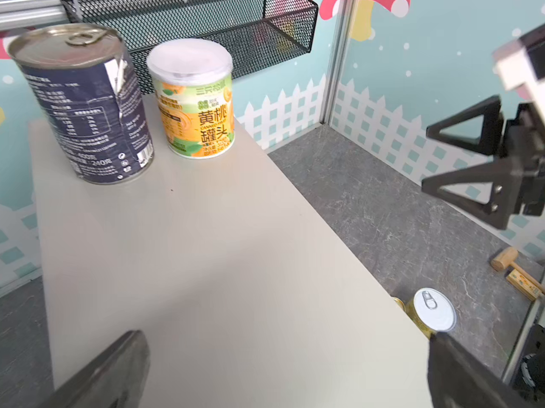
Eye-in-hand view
Which way should the end effector shift to line up with the navy can seen at column 88, row 104, left or right? Use a full sentence. -> Measured against the claw, the navy can seen at column 88, row 104 lies left.
Is the yellow can seen at column 195, row 99 left or right of the robot hand? Use a full sentence. -> In the photo, the yellow can seen at column 195, row 99 is found to the left of the gripper.
quick one: wrist camera frame, up or down for the fingers to point at the navy can seen at column 88, row 104
Use a full sentence. -> In image space, the end effector points at the navy can seen at column 88, row 104 after moving up.
Given the gripper's current pointing direction, how far ahead of the fingertips is the yellow can seen at column 195, row 99? No need to be exact. Use a full sentence. -> In the gripper's forward direction, the gap from the tips to the yellow can seen at column 195, row 99 measures 8 in.
